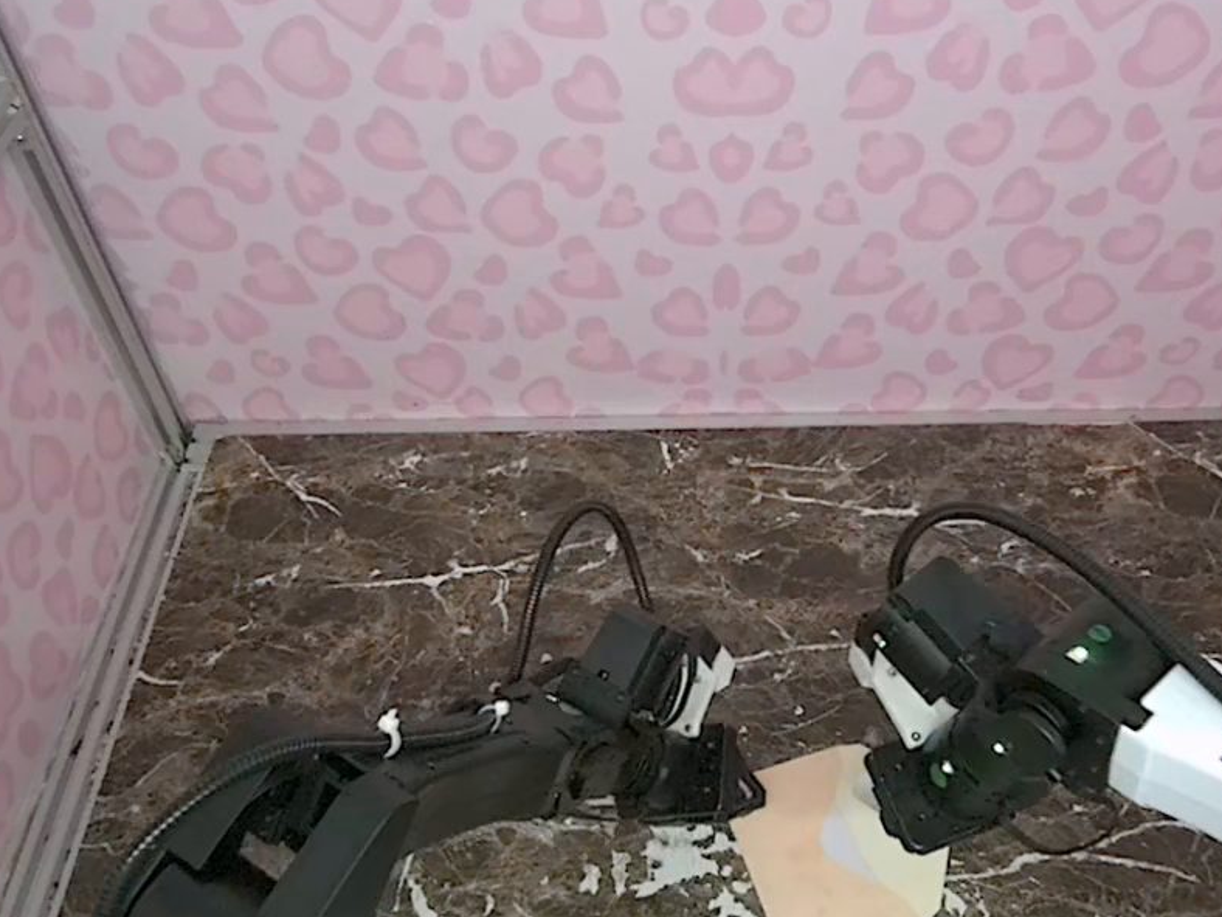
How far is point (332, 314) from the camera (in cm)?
116.4
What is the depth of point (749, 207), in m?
1.077
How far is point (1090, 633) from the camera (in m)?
0.562
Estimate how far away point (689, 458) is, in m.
1.209
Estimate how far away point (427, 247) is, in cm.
110.7
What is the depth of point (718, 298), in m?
1.156
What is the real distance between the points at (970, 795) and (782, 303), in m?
0.627
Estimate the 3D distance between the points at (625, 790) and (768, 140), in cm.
58.3
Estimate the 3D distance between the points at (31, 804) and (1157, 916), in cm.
94.3
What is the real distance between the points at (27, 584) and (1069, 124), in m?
1.001
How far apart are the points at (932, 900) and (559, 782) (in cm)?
37.2
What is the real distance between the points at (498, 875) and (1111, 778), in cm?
53.0
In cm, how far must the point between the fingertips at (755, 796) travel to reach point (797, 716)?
11.4
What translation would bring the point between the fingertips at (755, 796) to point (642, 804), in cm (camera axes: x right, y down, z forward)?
-8.7, -1.9, -10.4
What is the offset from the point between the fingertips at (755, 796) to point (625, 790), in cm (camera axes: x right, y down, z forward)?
-9.9, -3.2, -11.6
